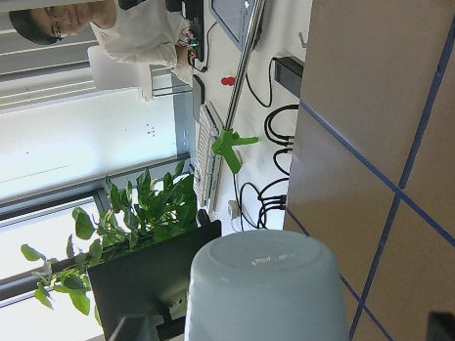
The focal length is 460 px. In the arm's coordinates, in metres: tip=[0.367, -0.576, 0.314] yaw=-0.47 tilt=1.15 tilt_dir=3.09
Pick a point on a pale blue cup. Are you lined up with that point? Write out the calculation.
Pale blue cup: pixel (259, 317)
Spot straight below the gripper: (285, 323)
Offset right in the picture ≈ 0.003 m
Offset up in the picture ≈ 0.012 m
Picture right, in the arm's axes = (cos(yaw), sin(yaw)) = (cos(-0.47), sin(-0.47)) = (0.892, -0.453)
Picture up, in the arm's axes = (-sin(yaw), cos(yaw)) = (0.453, 0.892)
Move = offset right × picture right + offset up × picture up = 0.003 × (0.892, -0.453) + 0.012 × (0.453, 0.892) = (0.008, 0.009) m
Goal = tip + move = (0.367, -0.576) + (0.008, 0.009) = (0.375, -0.567) m
Length of the move = √(0.008² + 0.009²) = 0.012 m
Lined up (within 0.02 m)? 0.012 < 0.02, so yes
